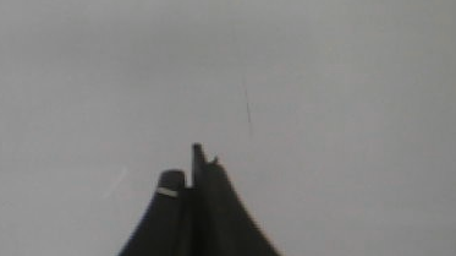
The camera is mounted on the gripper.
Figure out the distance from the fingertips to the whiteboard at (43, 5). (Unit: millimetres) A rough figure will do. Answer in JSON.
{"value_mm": 289}
